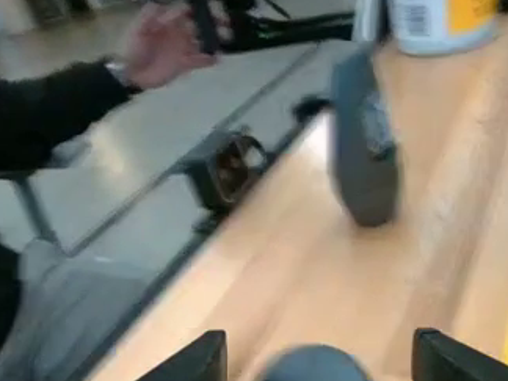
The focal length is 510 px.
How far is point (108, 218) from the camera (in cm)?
236.3
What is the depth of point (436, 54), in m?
0.552
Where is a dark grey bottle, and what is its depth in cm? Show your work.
Pixel: (366, 157)
Edge pixels: (347, 59), (375, 226)
Span in the image = √((375 − 347)² + (226 − 59)²) = 169 px
Actual span ≈ 10.3 cm
Depth = focal length × actual span / span in the image = 510 × 10.3 / 169 = 31.1 cm
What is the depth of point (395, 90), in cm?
50.6
